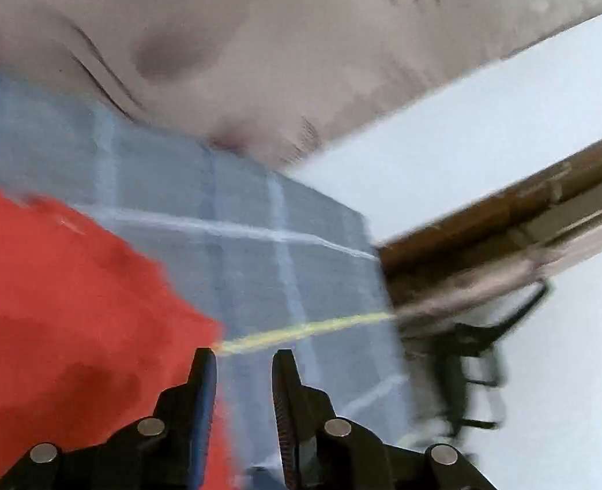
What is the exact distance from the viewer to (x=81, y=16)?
0.164 meters

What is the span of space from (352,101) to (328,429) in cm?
33.1

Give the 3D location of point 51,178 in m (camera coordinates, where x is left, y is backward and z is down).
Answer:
(0.165, -0.191, -0.048)

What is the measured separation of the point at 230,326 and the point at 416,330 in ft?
3.980

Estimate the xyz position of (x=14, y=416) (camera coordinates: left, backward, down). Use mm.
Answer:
(128, -108, 79)

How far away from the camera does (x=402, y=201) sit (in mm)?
654

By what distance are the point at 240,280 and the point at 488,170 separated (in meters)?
0.534

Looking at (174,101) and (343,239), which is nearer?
(174,101)

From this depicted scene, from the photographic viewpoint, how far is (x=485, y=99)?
0.380 meters

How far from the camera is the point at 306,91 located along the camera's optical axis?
0.311 m

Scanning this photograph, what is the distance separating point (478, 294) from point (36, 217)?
3.982 feet

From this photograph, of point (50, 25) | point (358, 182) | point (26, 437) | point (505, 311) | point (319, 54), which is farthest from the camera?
point (505, 311)

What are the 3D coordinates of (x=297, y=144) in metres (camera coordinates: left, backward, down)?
(0.001, -0.404, -0.117)

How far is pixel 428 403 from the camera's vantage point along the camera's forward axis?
1.305m

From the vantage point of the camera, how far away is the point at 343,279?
497mm

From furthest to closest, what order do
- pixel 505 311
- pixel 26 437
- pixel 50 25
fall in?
1. pixel 505 311
2. pixel 50 25
3. pixel 26 437

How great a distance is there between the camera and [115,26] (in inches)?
7.17

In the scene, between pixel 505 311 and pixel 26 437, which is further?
pixel 505 311

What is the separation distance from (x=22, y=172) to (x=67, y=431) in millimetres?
164

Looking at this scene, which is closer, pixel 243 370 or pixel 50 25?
pixel 50 25

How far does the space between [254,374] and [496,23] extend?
15.69 inches

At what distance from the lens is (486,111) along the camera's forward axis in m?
0.407

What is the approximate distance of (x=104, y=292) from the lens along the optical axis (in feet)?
0.567
